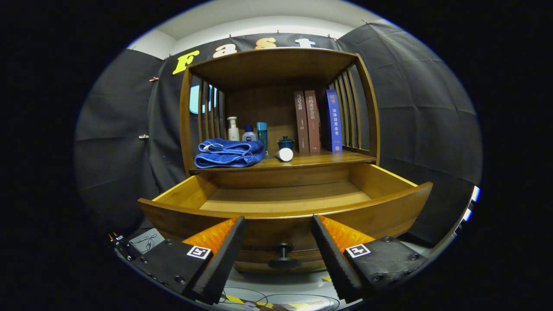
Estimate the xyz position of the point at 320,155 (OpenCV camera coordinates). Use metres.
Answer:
(0.129, -0.022, 0.438)

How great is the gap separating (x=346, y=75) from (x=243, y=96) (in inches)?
19.54

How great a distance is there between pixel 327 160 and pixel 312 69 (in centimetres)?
40.8

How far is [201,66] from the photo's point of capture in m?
0.29

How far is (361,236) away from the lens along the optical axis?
82 mm

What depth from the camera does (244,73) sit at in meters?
0.42

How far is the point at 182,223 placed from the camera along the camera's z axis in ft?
0.46

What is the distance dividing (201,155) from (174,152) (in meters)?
0.95

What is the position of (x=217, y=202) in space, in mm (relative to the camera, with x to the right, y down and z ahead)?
(-189, 143, 384)

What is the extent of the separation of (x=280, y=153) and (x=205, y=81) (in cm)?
44.1

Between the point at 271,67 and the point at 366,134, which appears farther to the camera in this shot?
the point at 366,134

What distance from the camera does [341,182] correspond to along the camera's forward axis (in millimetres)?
473

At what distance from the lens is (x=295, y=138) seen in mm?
666

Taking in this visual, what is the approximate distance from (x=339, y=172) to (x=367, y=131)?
61.5 cm

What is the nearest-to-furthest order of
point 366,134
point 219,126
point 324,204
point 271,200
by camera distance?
point 324,204
point 271,200
point 219,126
point 366,134

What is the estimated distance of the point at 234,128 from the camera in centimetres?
54.2

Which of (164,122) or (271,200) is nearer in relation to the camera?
(271,200)

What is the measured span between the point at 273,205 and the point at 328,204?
0.14m

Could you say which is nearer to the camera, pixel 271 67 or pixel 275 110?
pixel 271 67

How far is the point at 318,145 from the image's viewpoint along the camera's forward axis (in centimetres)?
50.8

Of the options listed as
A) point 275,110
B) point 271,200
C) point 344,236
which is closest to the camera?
point 344,236

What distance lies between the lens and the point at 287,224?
138 mm

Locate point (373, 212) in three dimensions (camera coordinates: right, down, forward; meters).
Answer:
(0.117, 0.073, 0.137)
